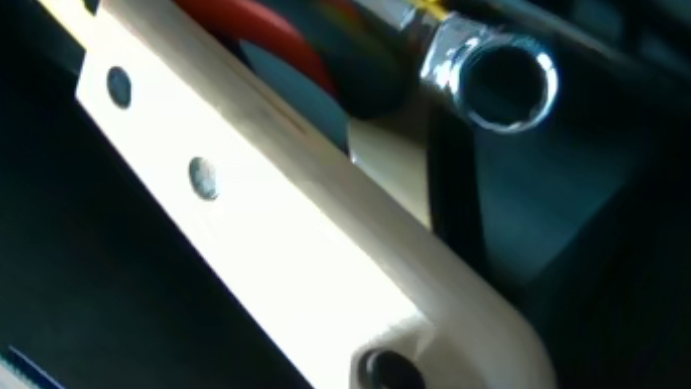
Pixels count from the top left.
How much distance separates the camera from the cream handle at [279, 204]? 9.6 cm
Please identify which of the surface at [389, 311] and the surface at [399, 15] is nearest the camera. the surface at [389, 311]
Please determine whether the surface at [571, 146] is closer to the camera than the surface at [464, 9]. no
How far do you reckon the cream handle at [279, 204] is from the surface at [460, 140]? 6.0 cm
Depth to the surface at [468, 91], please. 11.7 cm
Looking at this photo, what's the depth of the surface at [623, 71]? 13.5 cm
